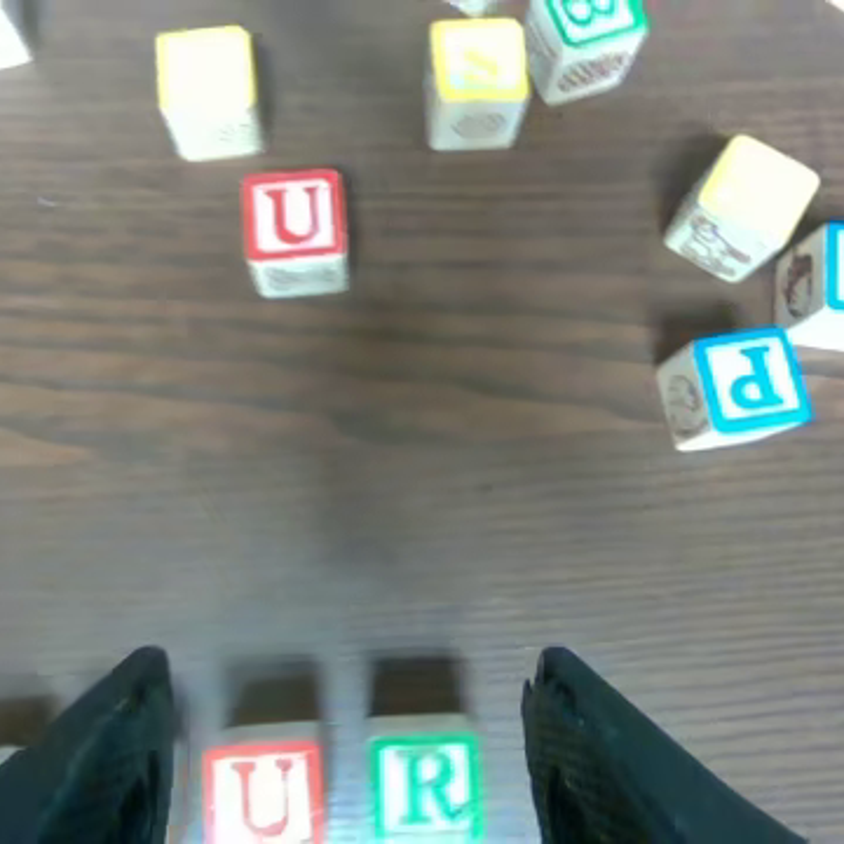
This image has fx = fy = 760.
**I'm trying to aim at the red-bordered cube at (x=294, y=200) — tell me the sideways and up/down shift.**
left 1.5 cm, up 3.0 cm

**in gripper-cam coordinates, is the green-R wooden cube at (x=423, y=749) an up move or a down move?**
down

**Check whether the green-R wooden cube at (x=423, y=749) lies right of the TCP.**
yes

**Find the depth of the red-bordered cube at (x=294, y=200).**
23.9 cm

